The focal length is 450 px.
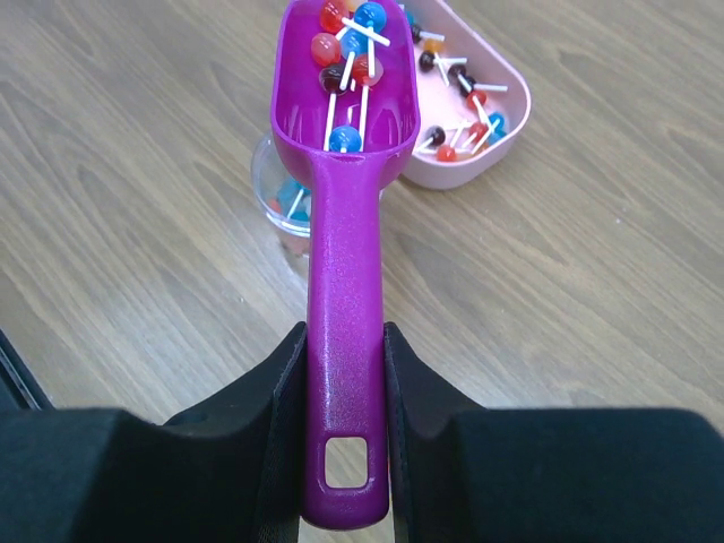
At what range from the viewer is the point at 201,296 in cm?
31.2

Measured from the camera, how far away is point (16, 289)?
317 millimetres

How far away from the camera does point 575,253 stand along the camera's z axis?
12.43 inches

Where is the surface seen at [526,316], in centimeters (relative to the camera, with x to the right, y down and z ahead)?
(11.0, 2.9, 30.3)

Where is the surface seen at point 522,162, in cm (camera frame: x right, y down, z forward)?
(12.0, -8.5, 33.8)

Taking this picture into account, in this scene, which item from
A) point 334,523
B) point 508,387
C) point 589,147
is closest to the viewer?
point 334,523

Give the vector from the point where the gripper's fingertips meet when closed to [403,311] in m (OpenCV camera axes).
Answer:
(0.032, 0.006, 0.157)

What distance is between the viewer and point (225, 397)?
8.7cm

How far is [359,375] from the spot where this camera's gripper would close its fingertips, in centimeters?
3.1

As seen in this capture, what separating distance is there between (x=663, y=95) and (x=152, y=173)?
41.1 cm

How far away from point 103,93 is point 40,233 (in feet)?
0.422

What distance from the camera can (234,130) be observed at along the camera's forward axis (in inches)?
13.89

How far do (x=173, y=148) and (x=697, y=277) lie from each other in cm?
40.0

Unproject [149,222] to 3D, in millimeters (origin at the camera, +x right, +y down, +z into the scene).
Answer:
(-161, -39, 331)

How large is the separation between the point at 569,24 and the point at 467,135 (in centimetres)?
15.1

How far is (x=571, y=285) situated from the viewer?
1.013ft

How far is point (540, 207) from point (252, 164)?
20.7cm

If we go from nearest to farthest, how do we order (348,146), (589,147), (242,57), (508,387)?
(348,146) → (508,387) → (589,147) → (242,57)

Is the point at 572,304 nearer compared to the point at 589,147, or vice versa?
the point at 572,304

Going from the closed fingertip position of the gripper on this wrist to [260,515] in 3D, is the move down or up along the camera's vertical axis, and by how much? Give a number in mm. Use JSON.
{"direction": "down", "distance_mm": 18}

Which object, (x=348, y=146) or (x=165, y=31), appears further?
(x=165, y=31)

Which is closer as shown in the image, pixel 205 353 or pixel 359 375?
pixel 359 375

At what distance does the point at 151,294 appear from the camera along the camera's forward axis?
0.314m

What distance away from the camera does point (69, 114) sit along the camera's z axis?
0.361 m

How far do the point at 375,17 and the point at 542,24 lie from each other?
25.9 cm

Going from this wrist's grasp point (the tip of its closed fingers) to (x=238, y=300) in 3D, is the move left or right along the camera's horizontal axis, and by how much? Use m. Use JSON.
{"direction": "left", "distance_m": 0.083}

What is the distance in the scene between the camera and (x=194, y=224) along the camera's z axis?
1.080ft
